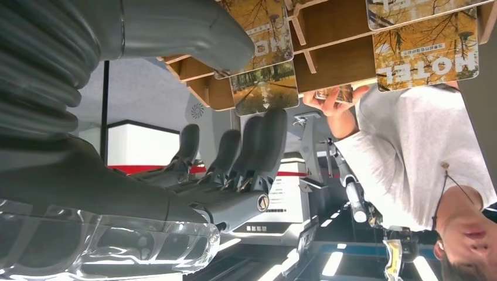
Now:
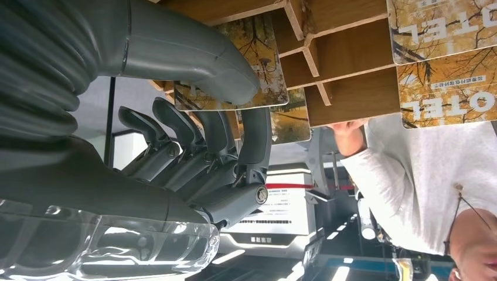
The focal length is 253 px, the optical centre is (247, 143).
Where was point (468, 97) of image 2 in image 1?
[431, 62]
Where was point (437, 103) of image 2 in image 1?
[406, 69]
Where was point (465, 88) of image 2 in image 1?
[429, 54]
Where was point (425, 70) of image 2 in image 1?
[396, 40]
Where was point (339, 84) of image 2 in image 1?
[323, 53]
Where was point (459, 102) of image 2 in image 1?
[424, 67]
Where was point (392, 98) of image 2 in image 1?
[369, 65]
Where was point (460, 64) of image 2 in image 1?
[425, 33]
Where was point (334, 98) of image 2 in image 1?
[319, 66]
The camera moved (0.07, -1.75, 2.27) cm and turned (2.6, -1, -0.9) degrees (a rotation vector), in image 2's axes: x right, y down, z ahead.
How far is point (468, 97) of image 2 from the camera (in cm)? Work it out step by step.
Same point in image 1: (431, 62)
Lens distortion: small
With the camera's turn undone = (431, 62) rotated by (-2.6, 1, 0.9) degrees = (437, 76)
Shift in x = 437 - 468 = -31 px
Pixels from centre = 437 - 247 = 190 px
Depth = (focal length × move right - pixels from centre × move ahead) / shift = (253 × 0.07 - 190 × 2.27) / (-31) = (17.71 - 431.3) / (-31) = -413.59 / (-31) = 13.3 cm
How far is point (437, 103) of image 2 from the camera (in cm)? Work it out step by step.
Same point in image 1: (406, 69)
Lens distortion: small
With the camera's turn undone = (406, 69) rotated by (-2.6, 1, 0.9) degrees = (411, 83)
Shift in x = 411 - 437 = -26 px
Pixels from centre = 411 - 247 = 164 px
Depth = (focal length × move right - pixels from centre × move ahead) / shift = (253 × 0.07 - 164 × 2.27) / (-26) = (17.71 - 372.28) / (-26) = -354.57 / (-26) = 13.6 cm
